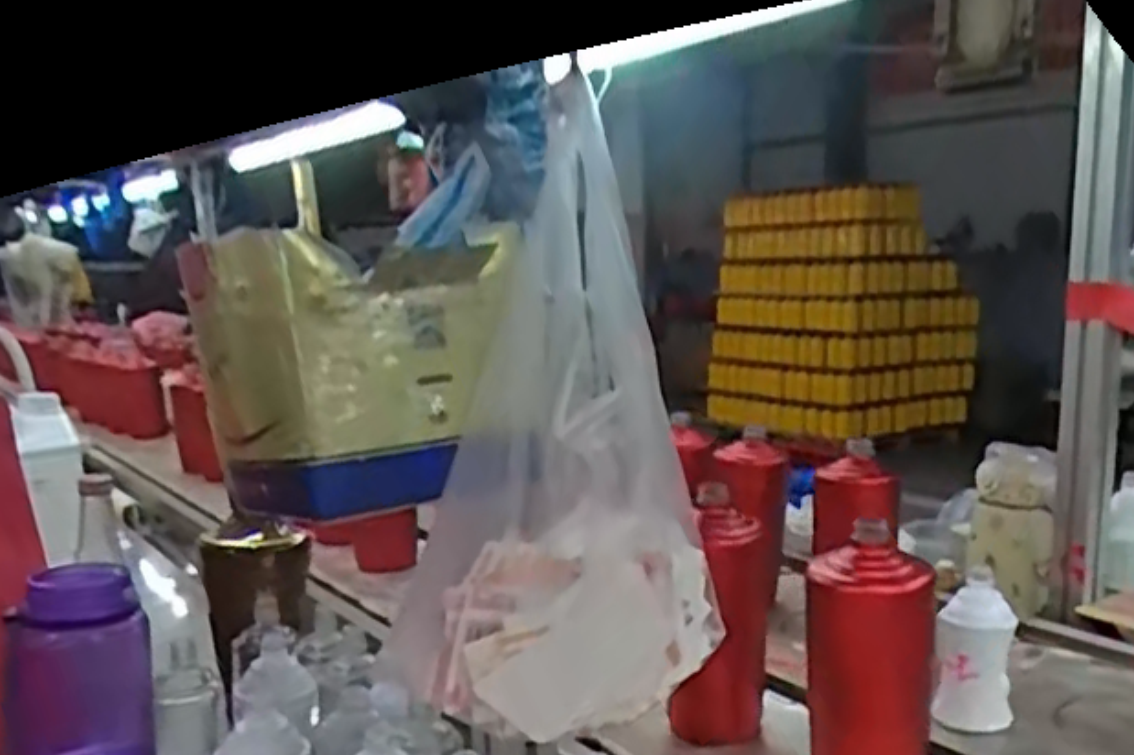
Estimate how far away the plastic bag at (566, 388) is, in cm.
55.1
